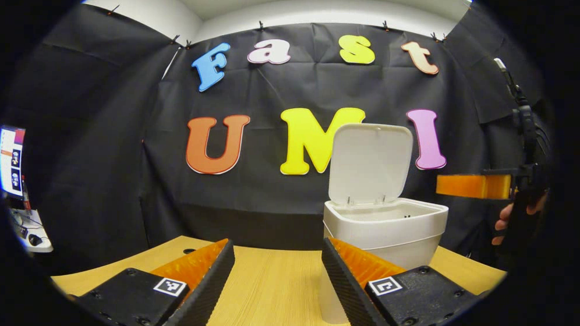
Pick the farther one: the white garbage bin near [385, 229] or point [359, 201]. Point [359, 201]
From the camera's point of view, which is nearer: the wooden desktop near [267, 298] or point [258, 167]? The wooden desktop near [267, 298]
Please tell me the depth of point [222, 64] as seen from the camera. 763 mm
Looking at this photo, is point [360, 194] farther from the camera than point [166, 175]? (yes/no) No
